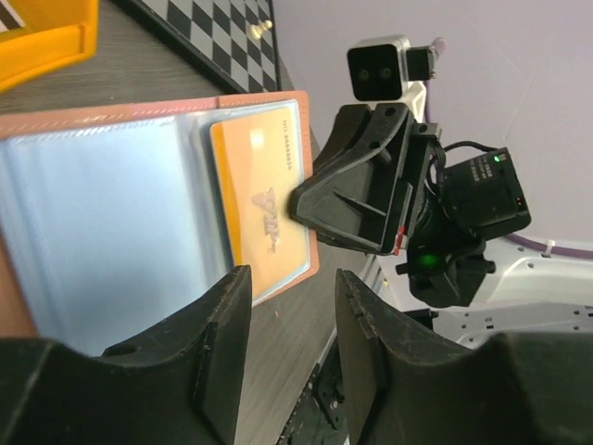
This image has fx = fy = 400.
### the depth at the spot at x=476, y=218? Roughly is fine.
31 cm

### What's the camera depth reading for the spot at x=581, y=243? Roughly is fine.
40 cm

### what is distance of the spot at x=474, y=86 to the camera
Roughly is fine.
66 cm

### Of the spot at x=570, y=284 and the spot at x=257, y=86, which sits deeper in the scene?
the spot at x=257, y=86

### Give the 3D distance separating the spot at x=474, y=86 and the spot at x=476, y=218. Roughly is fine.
45 cm

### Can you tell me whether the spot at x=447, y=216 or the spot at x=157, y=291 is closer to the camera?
the spot at x=157, y=291

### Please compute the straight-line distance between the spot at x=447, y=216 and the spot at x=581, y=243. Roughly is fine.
17 cm

